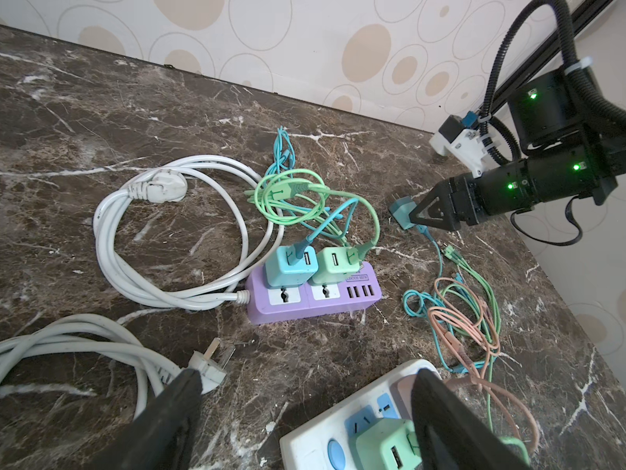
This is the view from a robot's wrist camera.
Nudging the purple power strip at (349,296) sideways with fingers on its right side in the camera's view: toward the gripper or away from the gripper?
toward the gripper

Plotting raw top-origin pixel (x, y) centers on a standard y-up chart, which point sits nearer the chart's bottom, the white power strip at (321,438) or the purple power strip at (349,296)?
the purple power strip

